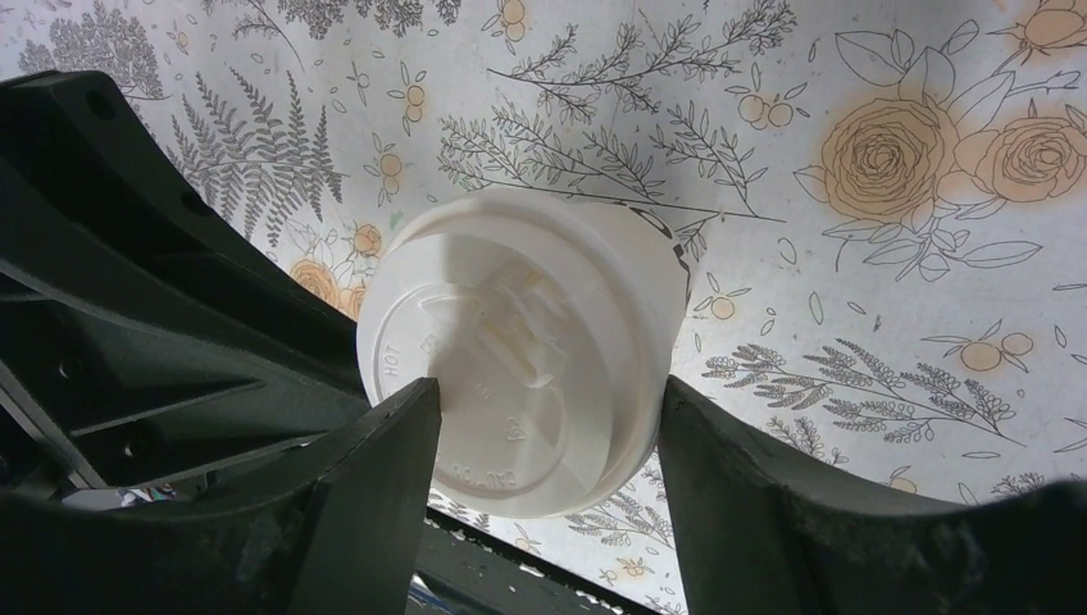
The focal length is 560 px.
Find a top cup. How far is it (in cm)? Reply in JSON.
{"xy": [526, 301], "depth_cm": 12.6}
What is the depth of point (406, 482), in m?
0.11
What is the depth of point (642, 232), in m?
0.22
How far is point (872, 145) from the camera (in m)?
0.19
